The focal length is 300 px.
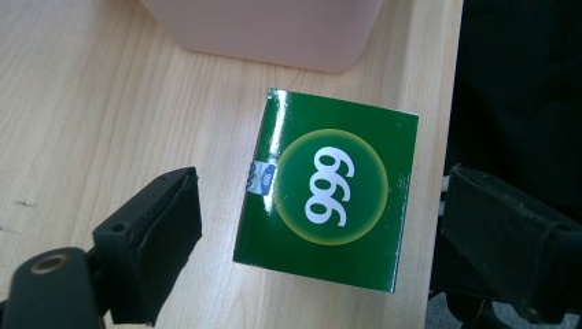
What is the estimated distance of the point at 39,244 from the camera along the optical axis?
21.5cm

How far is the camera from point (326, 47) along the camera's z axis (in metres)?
0.191

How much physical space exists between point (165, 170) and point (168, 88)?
64 millimetres

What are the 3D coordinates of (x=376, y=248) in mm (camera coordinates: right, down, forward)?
(39, 38, 135)

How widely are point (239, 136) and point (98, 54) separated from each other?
0.134 m

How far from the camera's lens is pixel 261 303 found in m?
0.206

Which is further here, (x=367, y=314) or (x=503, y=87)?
(x=503, y=87)

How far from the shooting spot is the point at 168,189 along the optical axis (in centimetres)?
8.0

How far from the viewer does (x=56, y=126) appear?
0.747 feet

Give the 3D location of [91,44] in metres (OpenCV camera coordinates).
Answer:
(-0.160, -0.097, 0.237)

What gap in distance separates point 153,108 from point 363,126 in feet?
0.544

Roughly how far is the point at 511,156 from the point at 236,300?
0.237 meters

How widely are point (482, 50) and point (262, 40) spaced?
17.8cm

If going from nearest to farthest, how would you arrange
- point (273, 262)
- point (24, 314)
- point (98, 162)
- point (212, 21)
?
point (24, 314) → point (273, 262) → point (212, 21) → point (98, 162)

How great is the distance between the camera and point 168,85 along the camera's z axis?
230 mm

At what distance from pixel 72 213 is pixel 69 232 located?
0.014m

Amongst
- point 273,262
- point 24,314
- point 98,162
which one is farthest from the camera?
point 98,162

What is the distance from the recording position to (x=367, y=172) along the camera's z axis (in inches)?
5.51

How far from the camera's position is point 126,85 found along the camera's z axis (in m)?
0.231

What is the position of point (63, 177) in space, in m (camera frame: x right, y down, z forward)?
(-0.171, 0.010, 0.222)

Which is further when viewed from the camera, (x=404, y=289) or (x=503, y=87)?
(x=503, y=87)

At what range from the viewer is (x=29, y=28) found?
0.240m
